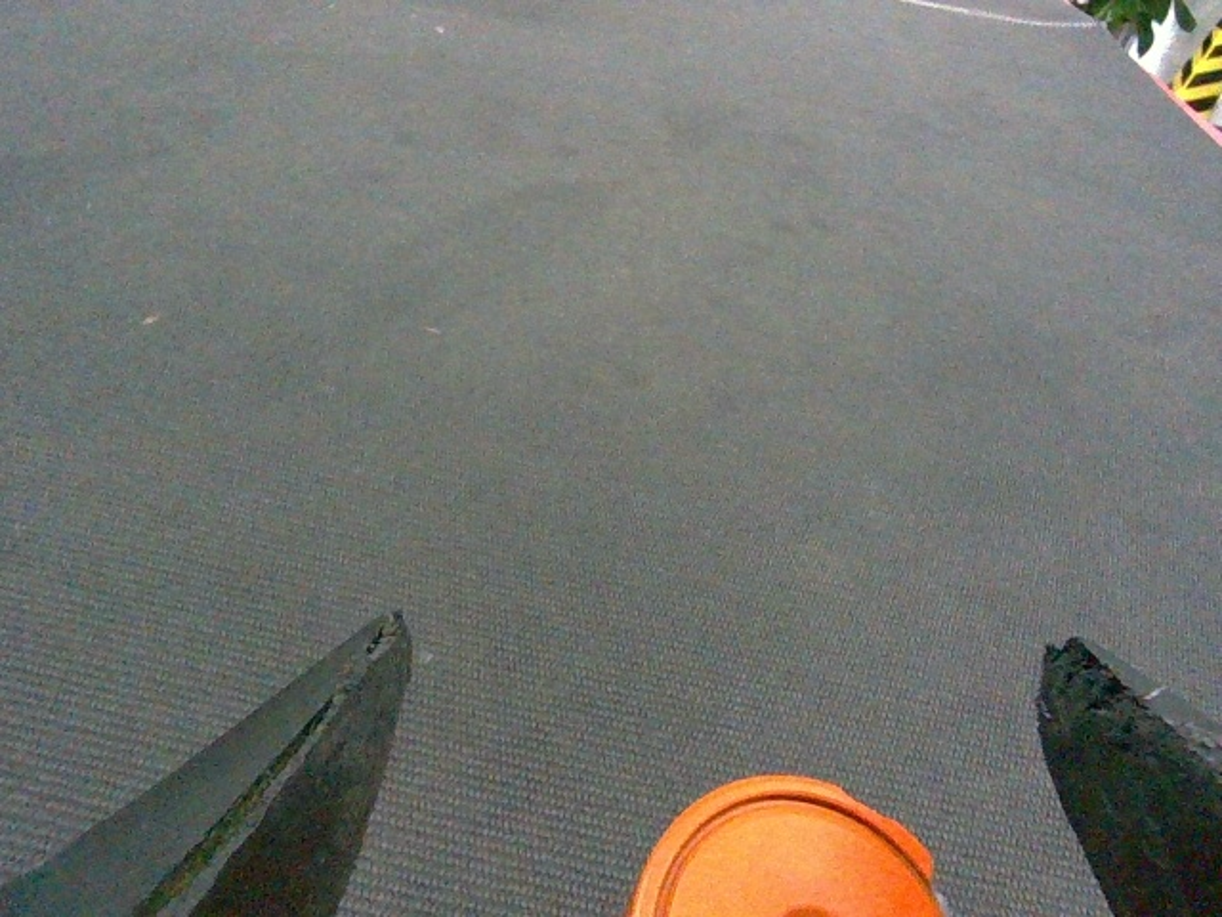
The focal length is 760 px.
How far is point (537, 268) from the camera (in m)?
0.348
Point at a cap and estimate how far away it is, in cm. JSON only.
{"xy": [789, 853], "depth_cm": 9.5}
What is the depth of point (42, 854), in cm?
15.4
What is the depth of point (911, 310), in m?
0.369
